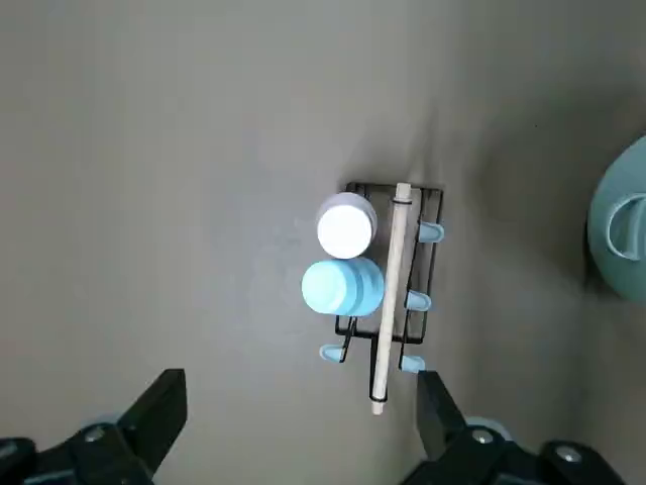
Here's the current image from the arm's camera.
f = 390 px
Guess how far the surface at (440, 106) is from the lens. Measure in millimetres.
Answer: 520 millimetres.
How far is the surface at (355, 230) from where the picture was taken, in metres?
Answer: 0.398 metres.
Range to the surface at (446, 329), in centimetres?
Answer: 57.7 centimetres.
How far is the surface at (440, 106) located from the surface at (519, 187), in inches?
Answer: 6.0 inches.
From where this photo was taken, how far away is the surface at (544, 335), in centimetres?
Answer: 55.9 centimetres.
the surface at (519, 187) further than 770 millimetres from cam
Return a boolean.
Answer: False
